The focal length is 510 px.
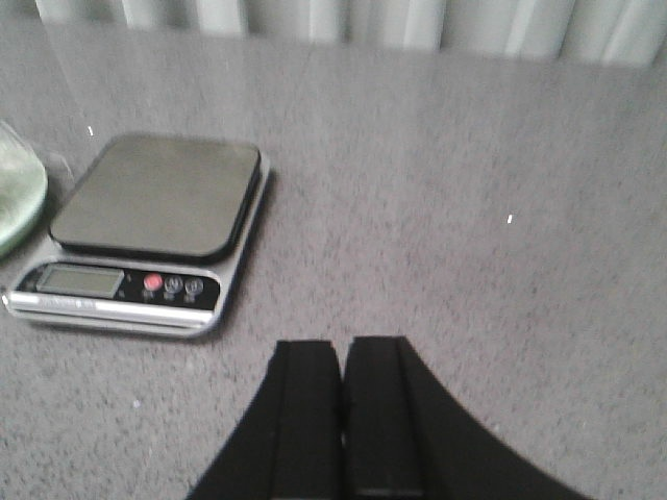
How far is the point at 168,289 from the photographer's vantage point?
14.05 inches

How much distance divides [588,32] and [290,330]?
0.579 meters

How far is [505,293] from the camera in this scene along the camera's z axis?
39.1 centimetres

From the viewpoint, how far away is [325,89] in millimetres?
610

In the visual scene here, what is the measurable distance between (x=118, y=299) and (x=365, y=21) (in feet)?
1.698

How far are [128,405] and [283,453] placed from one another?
0.275 meters

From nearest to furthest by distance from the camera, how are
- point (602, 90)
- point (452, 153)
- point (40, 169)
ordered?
1. point (40, 169)
2. point (452, 153)
3. point (602, 90)

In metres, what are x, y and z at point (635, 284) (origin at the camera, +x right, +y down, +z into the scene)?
(0.236, 0.036, 0.401)

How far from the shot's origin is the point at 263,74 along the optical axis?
0.632m

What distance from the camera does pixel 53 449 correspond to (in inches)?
11.75

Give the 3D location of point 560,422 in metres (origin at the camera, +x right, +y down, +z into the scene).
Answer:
(0.142, 0.114, 0.319)

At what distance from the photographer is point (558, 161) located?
0.515 m

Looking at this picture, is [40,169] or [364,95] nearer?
[40,169]

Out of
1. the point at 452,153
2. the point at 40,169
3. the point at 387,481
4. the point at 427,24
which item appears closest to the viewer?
the point at 387,481

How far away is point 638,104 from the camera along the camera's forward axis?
0.602m

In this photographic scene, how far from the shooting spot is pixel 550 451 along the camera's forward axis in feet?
1.004

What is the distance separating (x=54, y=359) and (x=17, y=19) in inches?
24.38

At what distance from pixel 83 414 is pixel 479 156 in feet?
1.344

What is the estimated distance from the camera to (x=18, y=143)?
0.474 metres

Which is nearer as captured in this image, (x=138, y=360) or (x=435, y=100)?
(x=138, y=360)

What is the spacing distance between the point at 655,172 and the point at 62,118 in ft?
1.989

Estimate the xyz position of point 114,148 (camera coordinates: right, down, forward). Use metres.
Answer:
(-0.187, -0.078, 0.448)

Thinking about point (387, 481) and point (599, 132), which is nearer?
point (387, 481)
